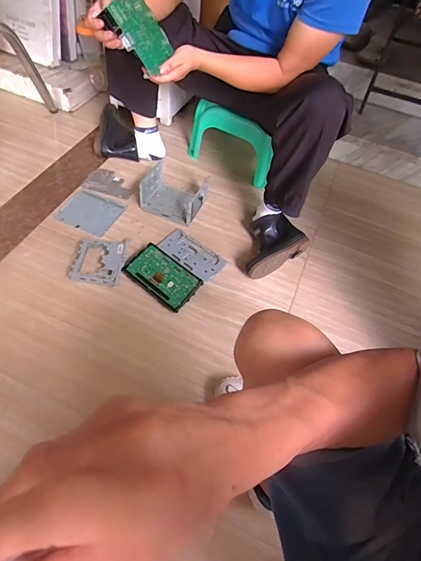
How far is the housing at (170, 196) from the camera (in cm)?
115.2
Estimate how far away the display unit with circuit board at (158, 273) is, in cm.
98.8
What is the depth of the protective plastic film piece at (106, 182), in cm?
120.0
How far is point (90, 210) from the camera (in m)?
1.12
